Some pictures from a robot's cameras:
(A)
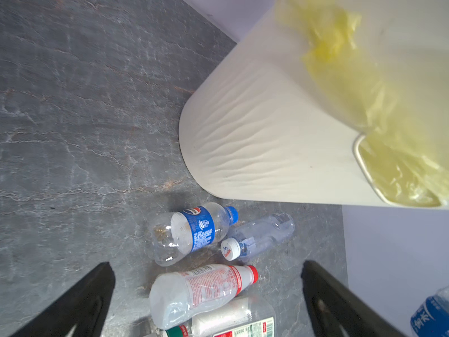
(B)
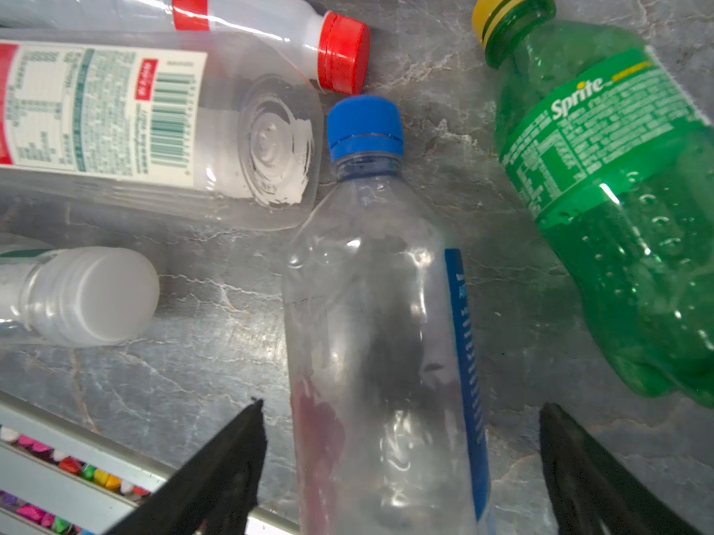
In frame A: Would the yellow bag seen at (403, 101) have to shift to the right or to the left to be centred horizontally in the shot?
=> left
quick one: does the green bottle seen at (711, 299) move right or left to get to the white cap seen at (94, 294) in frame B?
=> left
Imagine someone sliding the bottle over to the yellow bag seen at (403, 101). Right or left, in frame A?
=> right
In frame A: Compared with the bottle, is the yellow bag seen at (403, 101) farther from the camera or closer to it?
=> closer
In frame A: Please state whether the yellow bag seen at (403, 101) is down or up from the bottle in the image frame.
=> up
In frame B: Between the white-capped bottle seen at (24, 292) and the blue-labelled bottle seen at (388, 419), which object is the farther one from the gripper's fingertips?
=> the white-capped bottle
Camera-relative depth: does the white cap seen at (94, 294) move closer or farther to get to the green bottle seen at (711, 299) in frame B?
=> closer
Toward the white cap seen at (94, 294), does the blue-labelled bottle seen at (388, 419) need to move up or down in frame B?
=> up
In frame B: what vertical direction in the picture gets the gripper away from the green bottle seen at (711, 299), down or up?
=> down
